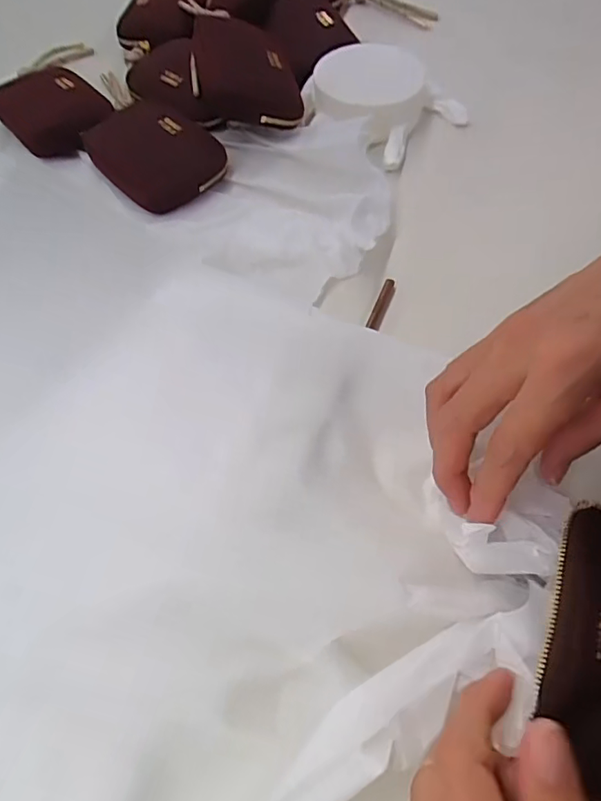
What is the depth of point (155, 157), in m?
0.425
